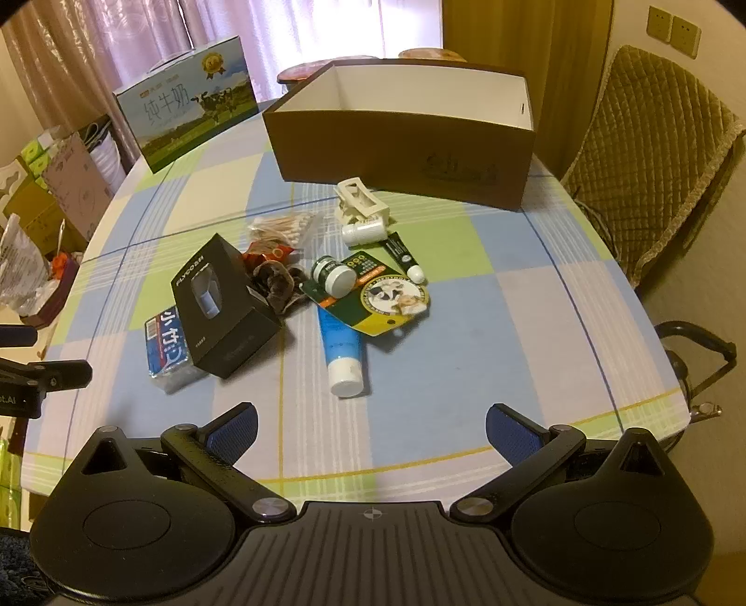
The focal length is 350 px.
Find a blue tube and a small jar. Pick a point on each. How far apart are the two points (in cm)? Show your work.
Blue tube: pixel (340, 339), depth ≈ 30.0 cm
Small jar: pixel (338, 278), depth ≈ 32.0 cm
Offset across the image ≈ 5.5 cm
Depth offset = 32.0 - 30.0 = 2.0 cm
Total distance = sqrt(offset across the image^2 + depth offset^2) = sqrt(5.5^2 + 2.0^2) = 5.9 cm
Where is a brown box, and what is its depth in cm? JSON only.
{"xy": [438, 129], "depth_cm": 34.0}
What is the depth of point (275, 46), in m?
1.134
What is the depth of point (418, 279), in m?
0.344
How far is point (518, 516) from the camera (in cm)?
5.2
